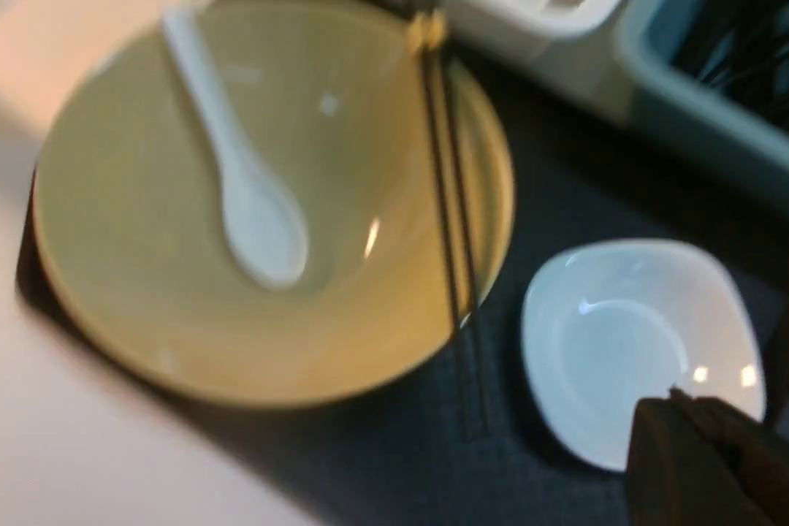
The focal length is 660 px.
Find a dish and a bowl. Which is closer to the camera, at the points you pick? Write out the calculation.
Dish: at (614, 343), depth ≈ 38.8 cm
Bowl: at (139, 292), depth ≈ 34.4 cm
Depths: 34.4 < 38.8
Answer: bowl
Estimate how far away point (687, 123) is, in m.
0.365
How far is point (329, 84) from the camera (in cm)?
36.6
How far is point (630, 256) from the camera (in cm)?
38.1
